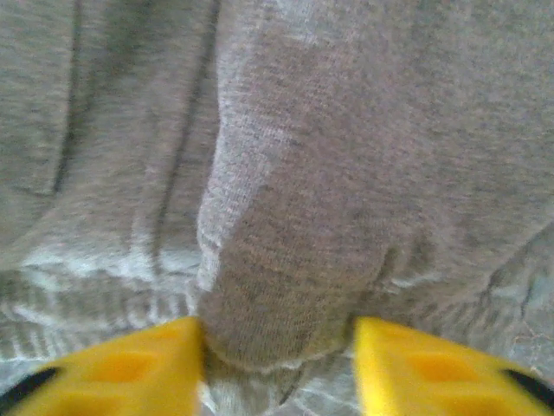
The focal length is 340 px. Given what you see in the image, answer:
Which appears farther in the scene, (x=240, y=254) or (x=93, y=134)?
(x=93, y=134)

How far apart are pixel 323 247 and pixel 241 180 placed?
27 mm

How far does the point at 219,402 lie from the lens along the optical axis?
0.093m

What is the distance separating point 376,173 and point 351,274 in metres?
0.028

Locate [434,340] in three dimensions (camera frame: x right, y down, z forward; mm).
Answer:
(35, 30, 76)

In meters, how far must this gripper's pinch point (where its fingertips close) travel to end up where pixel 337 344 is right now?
0.018

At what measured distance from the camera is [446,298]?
10.2 centimetres

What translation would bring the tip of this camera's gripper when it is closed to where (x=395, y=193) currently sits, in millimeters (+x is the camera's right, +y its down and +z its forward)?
(32, -38, 1)

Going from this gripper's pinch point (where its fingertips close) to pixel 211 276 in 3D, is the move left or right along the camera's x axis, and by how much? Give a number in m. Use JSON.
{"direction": "left", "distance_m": 0.018}

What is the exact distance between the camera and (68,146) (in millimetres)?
110

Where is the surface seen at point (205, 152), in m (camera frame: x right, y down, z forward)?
(-0.023, -0.016, 0.105)

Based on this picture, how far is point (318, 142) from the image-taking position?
0.084m

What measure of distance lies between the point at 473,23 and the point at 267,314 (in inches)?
3.68

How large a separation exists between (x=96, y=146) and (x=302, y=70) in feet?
0.236

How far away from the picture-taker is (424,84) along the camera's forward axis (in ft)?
0.301

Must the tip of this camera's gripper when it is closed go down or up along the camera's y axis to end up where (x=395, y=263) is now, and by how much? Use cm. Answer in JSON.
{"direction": "up", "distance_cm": 1.9}

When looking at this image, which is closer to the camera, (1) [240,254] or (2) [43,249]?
(1) [240,254]

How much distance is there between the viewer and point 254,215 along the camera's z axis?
3.31 inches

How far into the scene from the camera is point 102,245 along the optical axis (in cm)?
10.8

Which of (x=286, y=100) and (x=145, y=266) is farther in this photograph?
(x=145, y=266)

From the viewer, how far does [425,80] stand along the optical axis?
9.1 centimetres

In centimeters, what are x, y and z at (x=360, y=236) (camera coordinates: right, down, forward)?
(2.2, 0.8, 9.1)

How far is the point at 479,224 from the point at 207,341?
84 mm

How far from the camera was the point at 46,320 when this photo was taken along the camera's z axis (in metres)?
0.119

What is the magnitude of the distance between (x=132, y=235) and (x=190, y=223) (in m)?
0.019
